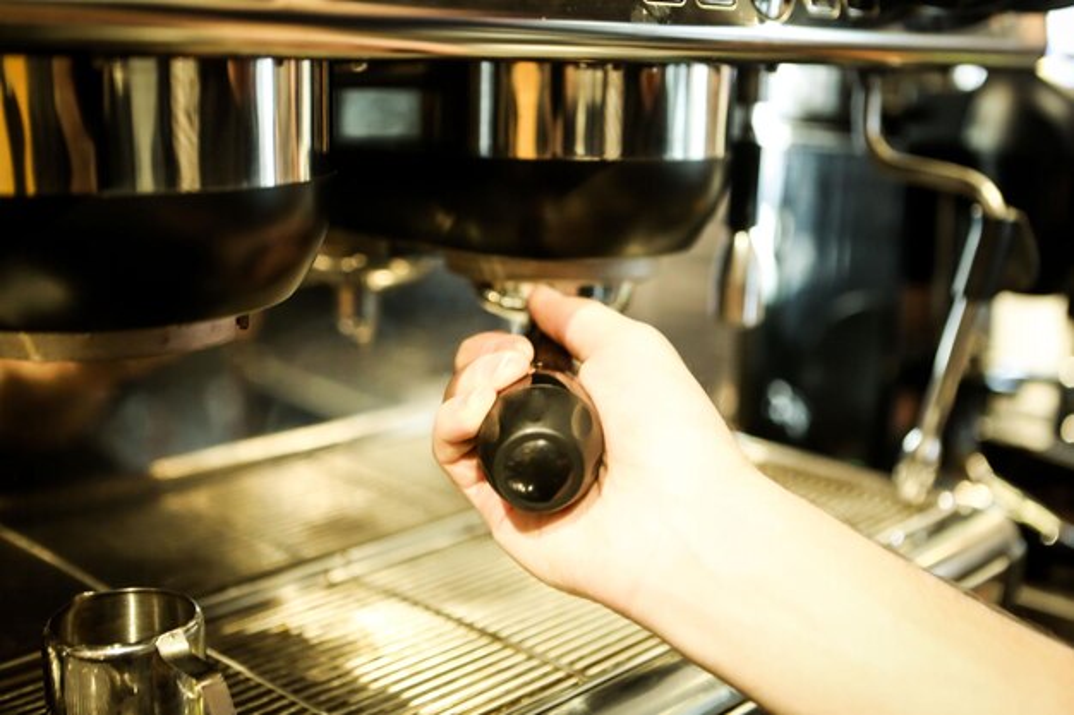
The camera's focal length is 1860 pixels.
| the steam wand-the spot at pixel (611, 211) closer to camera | spot at pixel (611, 211) |
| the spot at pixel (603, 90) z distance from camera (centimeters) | 69.4 |
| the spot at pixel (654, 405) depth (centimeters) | 68.2 |
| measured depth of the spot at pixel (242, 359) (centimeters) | 95.4 |
